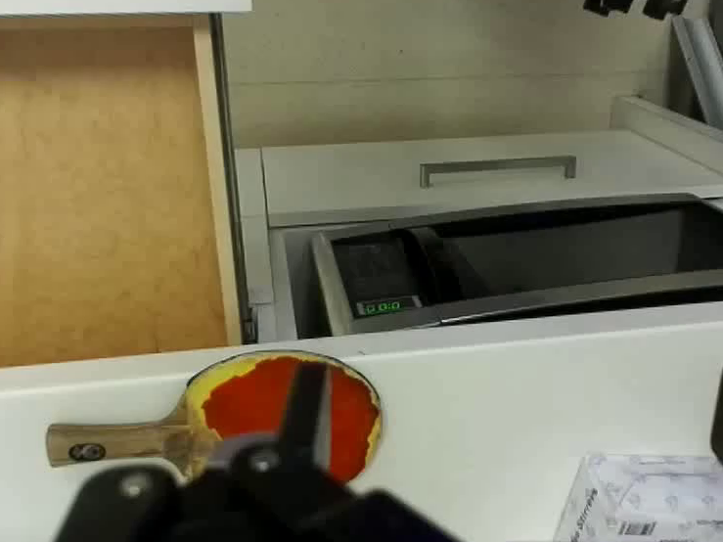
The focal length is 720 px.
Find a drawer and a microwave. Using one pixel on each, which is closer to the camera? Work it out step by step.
Drawer: pixel (386, 179), depth ≈ 107.8 cm
Microwave: pixel (557, 257), depth ≈ 83.6 cm
Comparison: 83.6 < 107.8
Closer to the camera: microwave
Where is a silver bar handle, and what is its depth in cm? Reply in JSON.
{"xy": [530, 162], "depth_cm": 109.3}
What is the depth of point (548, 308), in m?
0.698
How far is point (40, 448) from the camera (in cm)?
55.7
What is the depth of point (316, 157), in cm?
119.1
